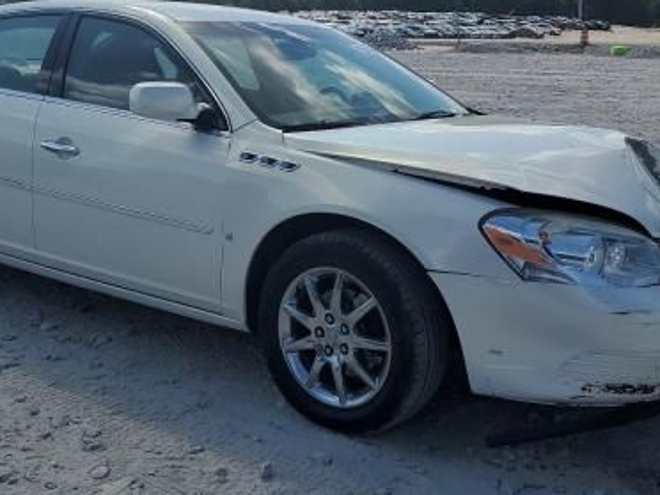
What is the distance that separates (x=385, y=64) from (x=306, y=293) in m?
1.81

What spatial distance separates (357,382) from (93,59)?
2103 mm

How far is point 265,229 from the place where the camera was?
4195mm

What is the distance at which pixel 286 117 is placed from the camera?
445 centimetres

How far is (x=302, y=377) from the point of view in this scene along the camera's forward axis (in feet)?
13.6

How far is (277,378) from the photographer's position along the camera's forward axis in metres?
4.23

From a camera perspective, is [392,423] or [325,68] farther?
[325,68]

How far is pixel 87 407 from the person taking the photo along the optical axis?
4.33 m

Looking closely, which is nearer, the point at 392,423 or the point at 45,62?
the point at 392,423

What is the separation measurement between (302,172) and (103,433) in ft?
4.15

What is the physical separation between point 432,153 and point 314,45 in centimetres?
143

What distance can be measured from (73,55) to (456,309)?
7.99 feet

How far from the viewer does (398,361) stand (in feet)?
12.6

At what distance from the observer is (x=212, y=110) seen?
4.42 m

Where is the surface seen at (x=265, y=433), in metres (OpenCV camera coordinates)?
(-0.25, 0.72, 4.10)

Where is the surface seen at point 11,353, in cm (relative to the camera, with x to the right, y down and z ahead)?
(-148, 49, 490)

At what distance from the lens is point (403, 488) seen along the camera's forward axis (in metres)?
3.68

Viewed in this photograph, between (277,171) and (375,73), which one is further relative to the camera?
(375,73)

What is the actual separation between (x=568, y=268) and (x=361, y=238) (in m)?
0.78

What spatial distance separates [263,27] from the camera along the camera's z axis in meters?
5.14

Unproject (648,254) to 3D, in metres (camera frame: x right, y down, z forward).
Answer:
(1.11, 0.02, 3.69)
